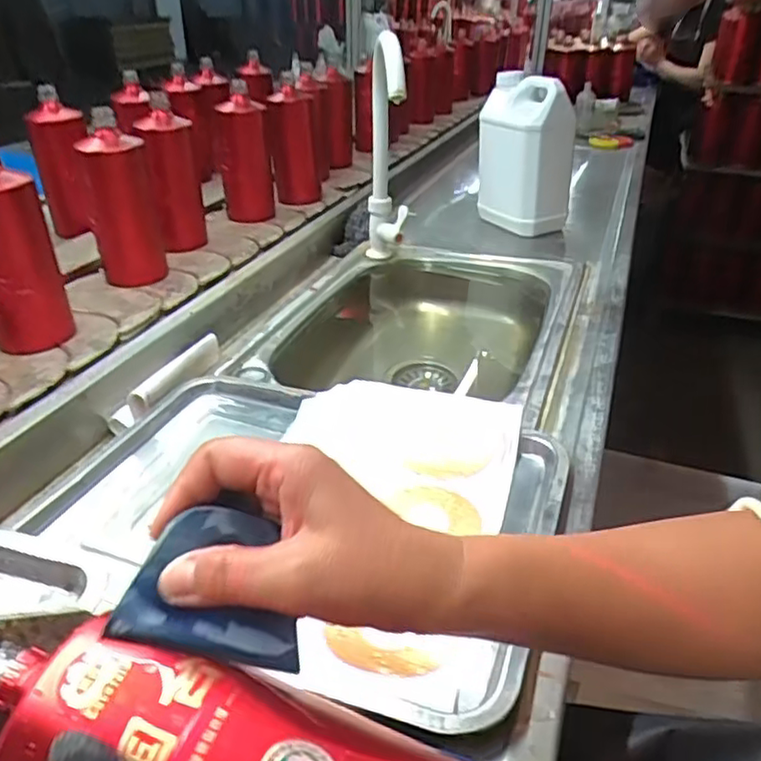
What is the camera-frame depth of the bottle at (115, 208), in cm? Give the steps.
Edges: (100, 106), (138, 287)
True span across the line of sight ≈ 23.9 cm
Span in pixels = √((138 − 100)² + (287 − 106)²) = 185 px
Focal length ≈ 640 px
Depth = focal length × true span / span in pixels = 640 × 23.9 / 185 = 82.7 cm
